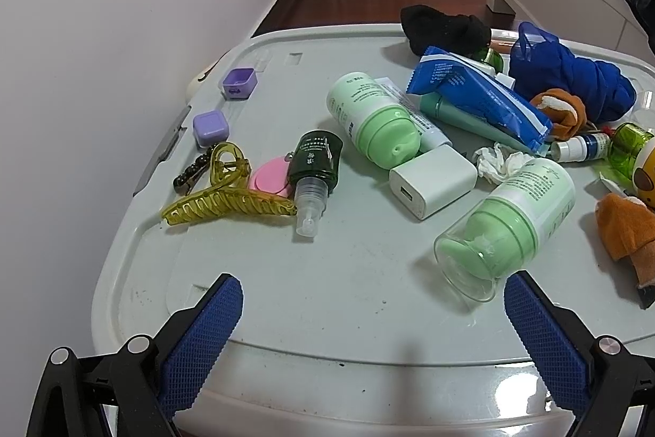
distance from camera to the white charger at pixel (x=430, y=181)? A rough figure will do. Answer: 0.22m
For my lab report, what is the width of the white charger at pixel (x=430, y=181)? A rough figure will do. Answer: 0.04m
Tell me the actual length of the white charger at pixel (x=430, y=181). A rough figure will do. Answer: 0.06m
